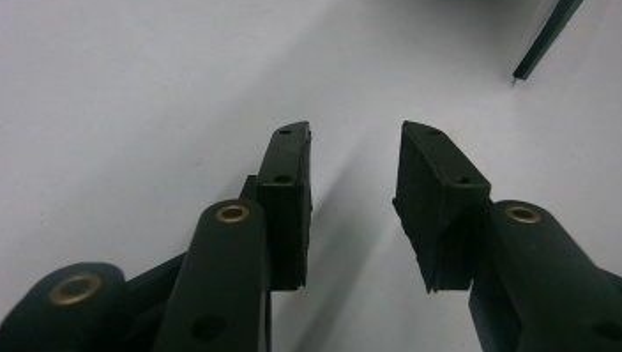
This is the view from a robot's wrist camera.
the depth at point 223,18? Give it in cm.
15.4 cm
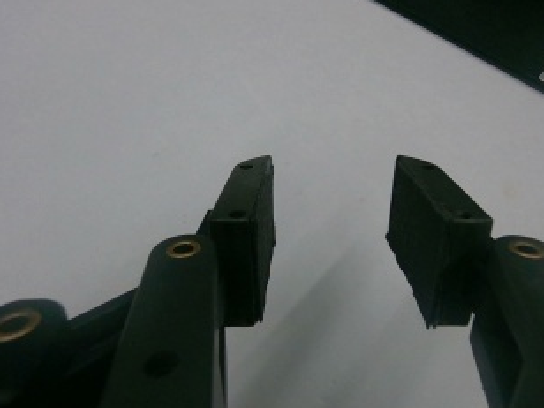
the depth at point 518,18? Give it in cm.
22.2 cm
